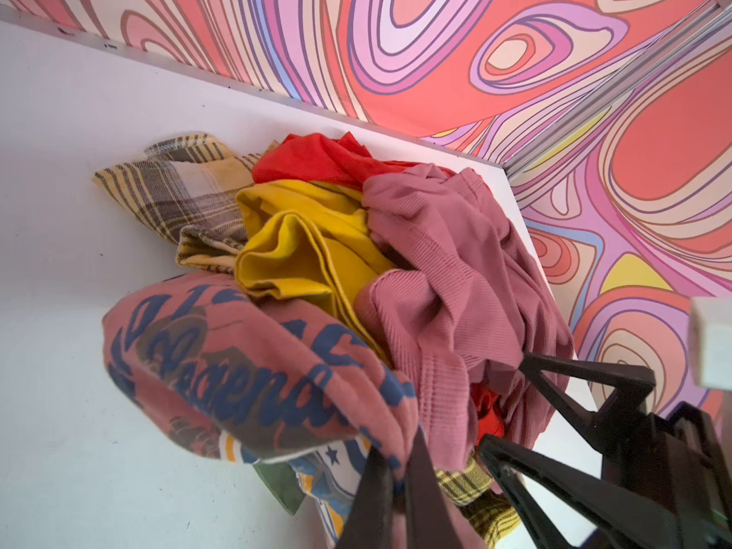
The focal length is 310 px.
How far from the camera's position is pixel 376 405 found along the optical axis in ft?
0.270

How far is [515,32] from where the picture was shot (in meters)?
0.454

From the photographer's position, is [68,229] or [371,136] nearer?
[68,229]

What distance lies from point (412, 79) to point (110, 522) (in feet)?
1.907

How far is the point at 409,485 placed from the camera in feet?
0.219

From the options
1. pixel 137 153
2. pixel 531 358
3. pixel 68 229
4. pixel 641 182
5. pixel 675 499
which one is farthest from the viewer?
pixel 641 182

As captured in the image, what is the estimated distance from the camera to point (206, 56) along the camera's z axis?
1.321ft

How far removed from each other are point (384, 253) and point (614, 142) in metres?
0.678

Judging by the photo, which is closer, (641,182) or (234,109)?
(234,109)

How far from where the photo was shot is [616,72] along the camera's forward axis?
21.79 inches

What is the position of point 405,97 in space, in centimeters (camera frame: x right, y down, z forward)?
(7.0, -28.5, 51.8)

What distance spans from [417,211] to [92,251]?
27.3 centimetres

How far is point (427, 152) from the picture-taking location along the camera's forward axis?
57.9 centimetres

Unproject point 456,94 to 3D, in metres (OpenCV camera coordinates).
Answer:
(0.165, -0.304, 0.538)

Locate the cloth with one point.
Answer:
(247, 371)

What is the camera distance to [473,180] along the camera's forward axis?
23.6 centimetres

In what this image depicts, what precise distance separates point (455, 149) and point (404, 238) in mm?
578

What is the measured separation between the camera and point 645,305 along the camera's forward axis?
1.782ft
